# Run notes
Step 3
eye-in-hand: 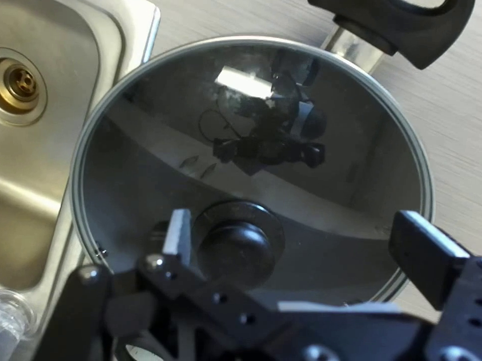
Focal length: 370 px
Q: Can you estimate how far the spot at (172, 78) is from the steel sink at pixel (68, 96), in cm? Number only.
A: 33.4
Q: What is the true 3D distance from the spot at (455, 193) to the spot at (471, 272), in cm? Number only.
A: 27.2
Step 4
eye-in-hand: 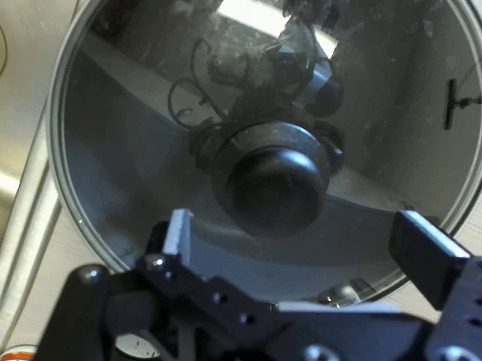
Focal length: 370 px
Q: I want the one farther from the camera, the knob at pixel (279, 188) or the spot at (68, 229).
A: spot at (68, 229)
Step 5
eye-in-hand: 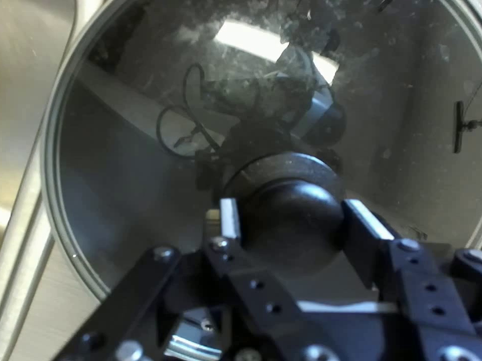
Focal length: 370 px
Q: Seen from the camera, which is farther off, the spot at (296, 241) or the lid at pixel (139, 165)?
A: lid at pixel (139, 165)
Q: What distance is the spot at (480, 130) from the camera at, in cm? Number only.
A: 20.3
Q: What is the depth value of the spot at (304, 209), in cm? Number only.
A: 15.4
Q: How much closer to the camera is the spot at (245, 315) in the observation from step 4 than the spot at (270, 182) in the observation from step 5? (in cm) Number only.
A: 7.5
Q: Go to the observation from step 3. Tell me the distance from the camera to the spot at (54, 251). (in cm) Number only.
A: 41.2
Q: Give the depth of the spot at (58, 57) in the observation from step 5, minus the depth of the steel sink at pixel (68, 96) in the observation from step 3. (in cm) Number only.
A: -9.4
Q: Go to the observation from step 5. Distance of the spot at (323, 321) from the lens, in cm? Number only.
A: 9.3
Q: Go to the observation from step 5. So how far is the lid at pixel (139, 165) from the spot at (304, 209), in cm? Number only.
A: 10.3
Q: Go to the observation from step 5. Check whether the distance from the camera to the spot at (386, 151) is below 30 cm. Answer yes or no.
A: yes
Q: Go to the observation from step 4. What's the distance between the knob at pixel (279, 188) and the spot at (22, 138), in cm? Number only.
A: 42.9
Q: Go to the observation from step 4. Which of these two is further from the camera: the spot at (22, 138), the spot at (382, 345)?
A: spot at (22, 138)
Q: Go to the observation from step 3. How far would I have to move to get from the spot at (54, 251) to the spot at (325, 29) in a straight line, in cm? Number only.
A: 36.6
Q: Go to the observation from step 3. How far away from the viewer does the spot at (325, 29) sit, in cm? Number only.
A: 30.5
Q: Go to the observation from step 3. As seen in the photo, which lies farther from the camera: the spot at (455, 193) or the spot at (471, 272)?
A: spot at (455, 193)
